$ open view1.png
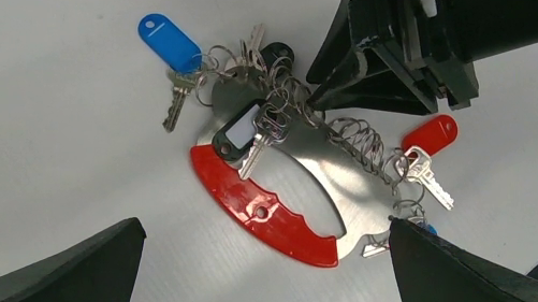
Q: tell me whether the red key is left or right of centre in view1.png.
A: right
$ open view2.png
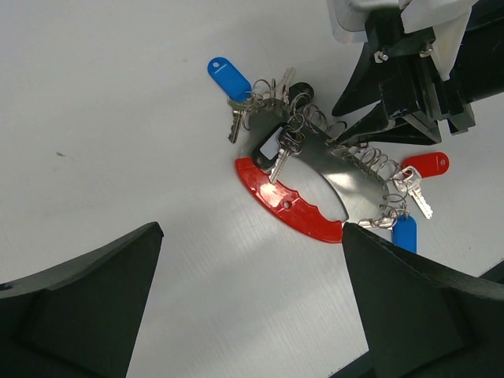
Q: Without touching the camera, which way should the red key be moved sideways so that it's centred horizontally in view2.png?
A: left
